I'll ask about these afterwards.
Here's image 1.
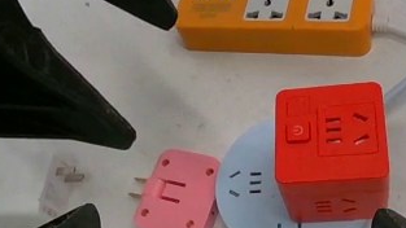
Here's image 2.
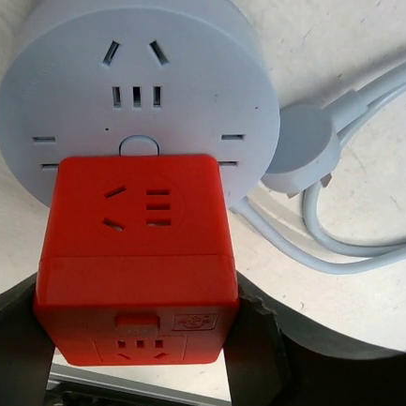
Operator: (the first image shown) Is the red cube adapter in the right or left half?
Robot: Right
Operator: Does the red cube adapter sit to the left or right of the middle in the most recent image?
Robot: Left
